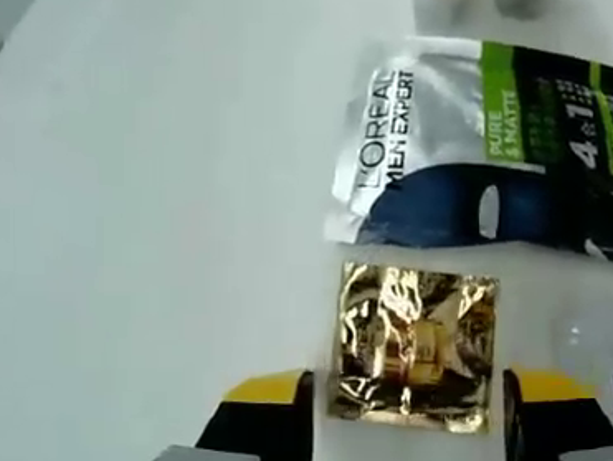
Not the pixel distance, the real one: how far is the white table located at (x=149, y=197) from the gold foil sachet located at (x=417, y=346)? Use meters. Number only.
0.153

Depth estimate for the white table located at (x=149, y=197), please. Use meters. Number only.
0.179

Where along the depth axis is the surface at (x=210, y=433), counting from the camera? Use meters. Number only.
0.077

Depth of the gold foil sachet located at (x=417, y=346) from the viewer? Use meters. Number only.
0.124

